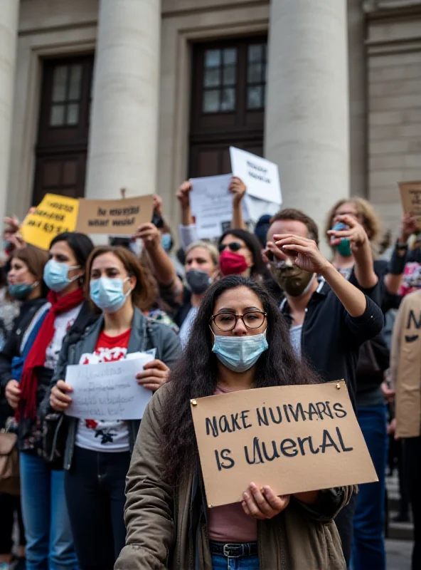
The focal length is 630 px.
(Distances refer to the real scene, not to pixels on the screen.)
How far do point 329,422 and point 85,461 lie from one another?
1.61m

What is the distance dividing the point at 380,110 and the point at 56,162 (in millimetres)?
7921

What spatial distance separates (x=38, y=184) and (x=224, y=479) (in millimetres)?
14854

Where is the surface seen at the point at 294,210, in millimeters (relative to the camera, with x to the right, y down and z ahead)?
(484, -427, 3598)

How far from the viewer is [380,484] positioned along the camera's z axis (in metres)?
3.93

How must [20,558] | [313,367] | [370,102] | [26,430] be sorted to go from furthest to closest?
[370,102] → [20,558] → [26,430] → [313,367]

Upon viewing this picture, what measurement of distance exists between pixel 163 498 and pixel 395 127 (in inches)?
475

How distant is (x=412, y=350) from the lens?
14.2ft

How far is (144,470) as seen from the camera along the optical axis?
230 cm

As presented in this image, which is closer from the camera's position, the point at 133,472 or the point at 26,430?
the point at 133,472

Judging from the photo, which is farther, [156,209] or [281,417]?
[156,209]

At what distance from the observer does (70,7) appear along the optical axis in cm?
1572

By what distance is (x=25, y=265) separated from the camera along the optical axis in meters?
4.99

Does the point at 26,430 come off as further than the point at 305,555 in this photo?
Yes

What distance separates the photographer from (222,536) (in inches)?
85.3

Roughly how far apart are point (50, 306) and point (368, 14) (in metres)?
11.3

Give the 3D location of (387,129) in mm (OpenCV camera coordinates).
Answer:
(3650, -3210, 12938)

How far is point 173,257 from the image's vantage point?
8.04 meters

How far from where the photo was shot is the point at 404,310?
4.40 meters

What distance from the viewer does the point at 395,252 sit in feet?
15.8

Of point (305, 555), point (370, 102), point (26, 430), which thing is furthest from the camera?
point (370, 102)

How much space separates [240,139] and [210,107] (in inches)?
46.4

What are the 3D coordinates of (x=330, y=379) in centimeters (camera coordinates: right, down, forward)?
(58, 46, 305)
